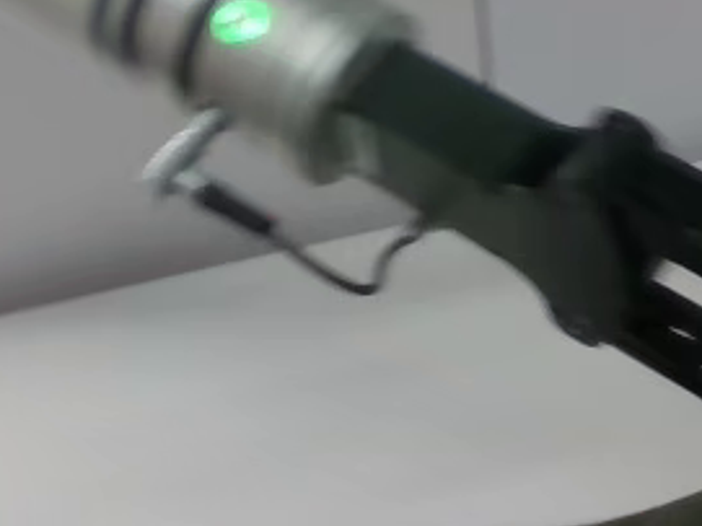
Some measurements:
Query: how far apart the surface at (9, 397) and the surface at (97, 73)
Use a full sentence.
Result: distance from the surface at (9, 397) to the surface at (97, 73) is roughly 0.191 metres
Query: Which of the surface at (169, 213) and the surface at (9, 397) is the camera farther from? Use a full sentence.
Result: Looking at the surface at (169, 213) and the surface at (9, 397), the one further back is the surface at (169, 213).
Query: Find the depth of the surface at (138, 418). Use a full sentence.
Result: The surface at (138, 418) sits 0.702 metres from the camera.
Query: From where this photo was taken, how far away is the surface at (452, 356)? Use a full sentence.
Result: The distance between the camera and the surface at (452, 356) comes out to 0.714 metres.
